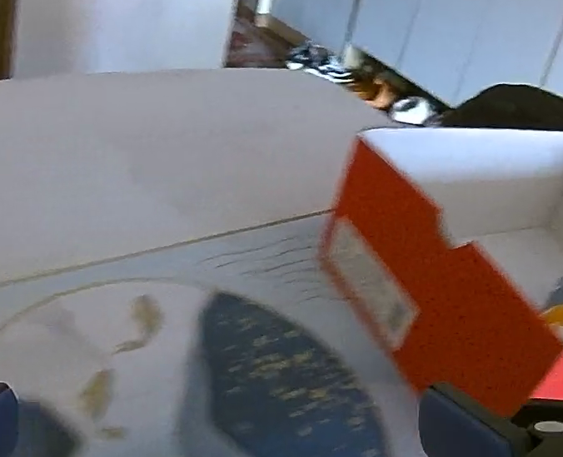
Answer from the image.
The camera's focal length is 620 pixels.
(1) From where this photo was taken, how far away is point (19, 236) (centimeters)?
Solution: About 42 cm
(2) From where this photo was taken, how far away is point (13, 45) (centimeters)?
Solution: About 112 cm
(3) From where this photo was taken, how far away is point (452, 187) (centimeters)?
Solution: About 50 cm
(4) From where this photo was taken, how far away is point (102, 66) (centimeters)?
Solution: About 136 cm
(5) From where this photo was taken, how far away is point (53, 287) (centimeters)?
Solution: About 39 cm
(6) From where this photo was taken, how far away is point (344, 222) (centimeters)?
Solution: About 45 cm
